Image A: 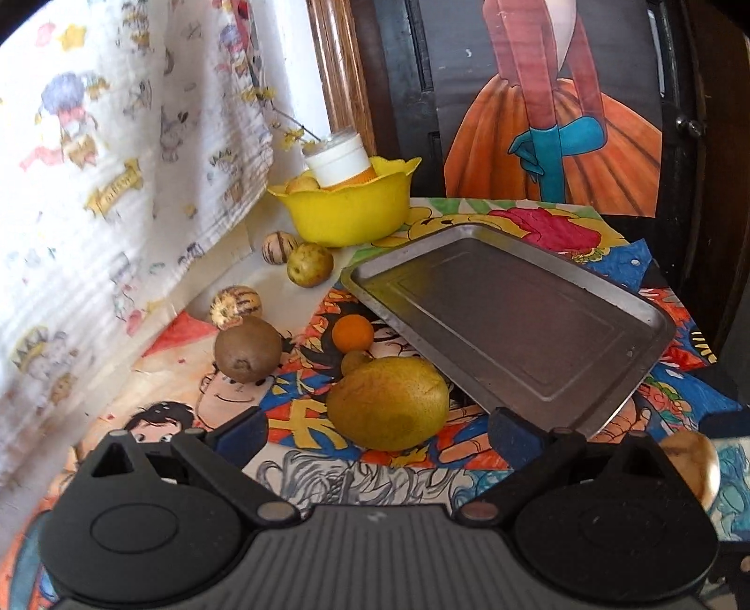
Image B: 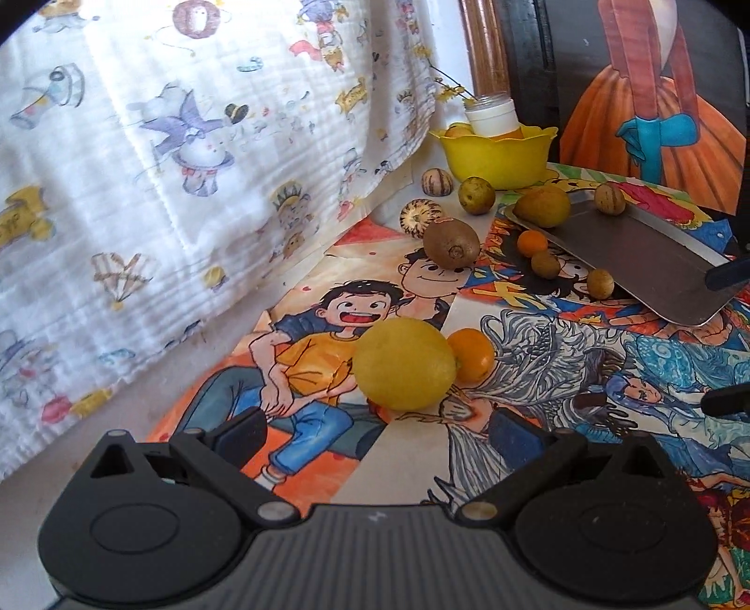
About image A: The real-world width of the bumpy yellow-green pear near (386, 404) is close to 7.0 centimetres.
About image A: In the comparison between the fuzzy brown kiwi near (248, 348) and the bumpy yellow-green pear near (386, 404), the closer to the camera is the bumpy yellow-green pear.
